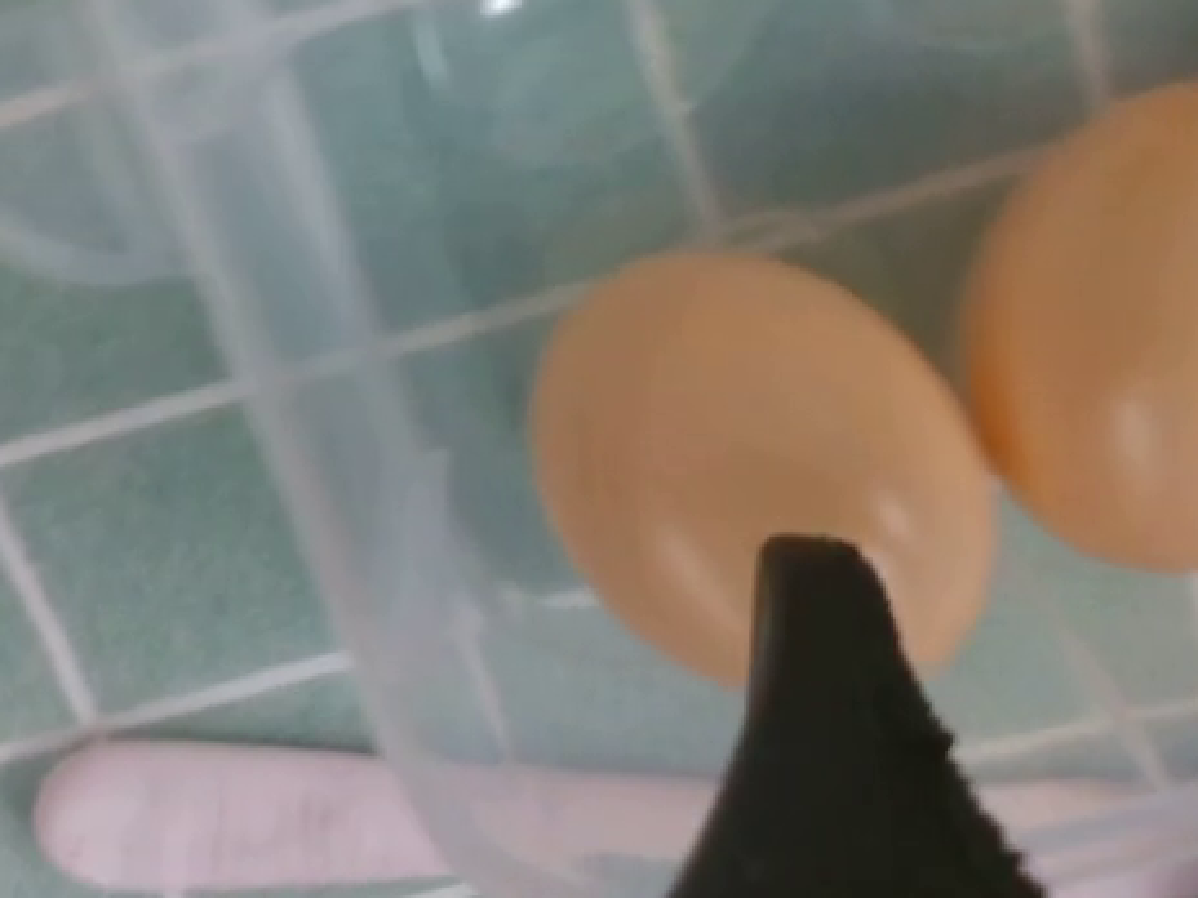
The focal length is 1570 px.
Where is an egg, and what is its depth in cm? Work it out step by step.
Pixel: (1178, 290)
Opposite edges: (1174, 86), (1174, 568)
Size in pixels = 568 - 86 = 482 px
Physical size ≈ 4.9 cm
Distance = focal length * physical size / size in pixels = 1570 * 4.9 / 482 = 16.0 cm
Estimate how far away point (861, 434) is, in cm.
15.3
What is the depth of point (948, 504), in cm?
15.7
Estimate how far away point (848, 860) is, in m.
0.070
